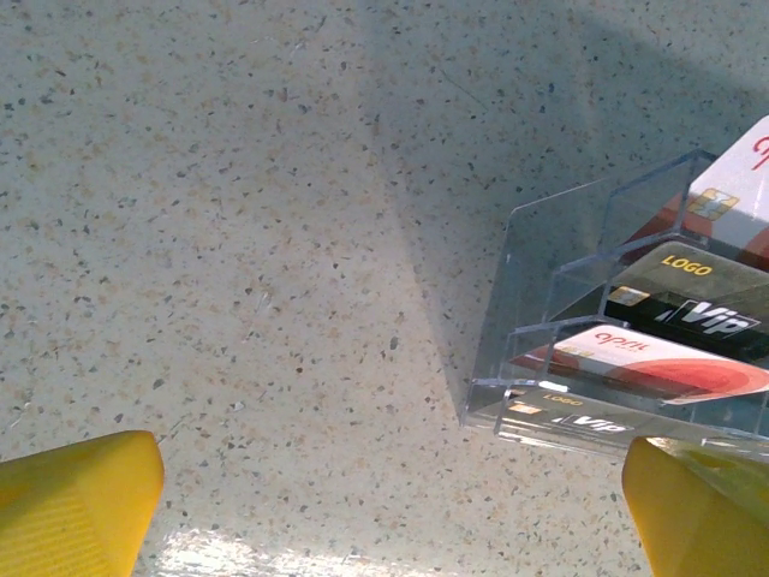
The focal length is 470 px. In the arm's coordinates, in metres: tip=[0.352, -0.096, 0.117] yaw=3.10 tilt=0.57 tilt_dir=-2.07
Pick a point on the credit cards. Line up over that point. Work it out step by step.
Credit cards: pixel (673, 325)
Spot straight below the gripper: (322, 377)
Offset right in the picture ≈ 0.111 m
Offset up in the picture ≈ 0.024 m
Picture right, in the arm's axes = (cos(yaw), sin(yaw)) = (cos(3.10), sin(3.10)) = (-0.999, 0.042)
Picture up, in the arm's axes = (-sin(yaw), cos(yaw)) = (-0.042, -0.999)
Move = offset right × picture right + offset up × picture up = 0.111 × (-0.999, 0.042) + 0.024 × (-0.042, -0.999) = (-0.112, -0.019) m
Goal = tip + move = (0.352, -0.096) + (-0.112, -0.019) = (0.240, -0.115) m
Distance to move = √((-0.112)² + (-0.019)²) = 0.114 m
Lined up before the move (within 0.02 m)? 0.114 ≥ 0.02, so no
